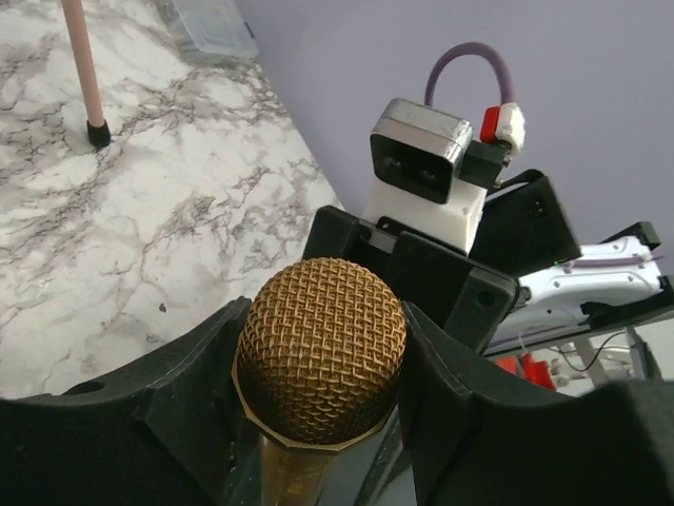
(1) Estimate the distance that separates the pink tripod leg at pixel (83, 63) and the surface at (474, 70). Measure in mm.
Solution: 541 mm
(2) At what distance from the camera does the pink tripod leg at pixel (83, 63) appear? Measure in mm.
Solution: 341 mm
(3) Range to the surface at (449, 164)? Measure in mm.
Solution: 179 mm
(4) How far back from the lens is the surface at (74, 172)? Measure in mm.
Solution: 381 mm
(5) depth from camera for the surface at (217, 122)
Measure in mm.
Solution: 578 mm
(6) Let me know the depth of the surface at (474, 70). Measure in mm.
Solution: 647 mm
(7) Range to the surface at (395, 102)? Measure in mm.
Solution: 189 mm
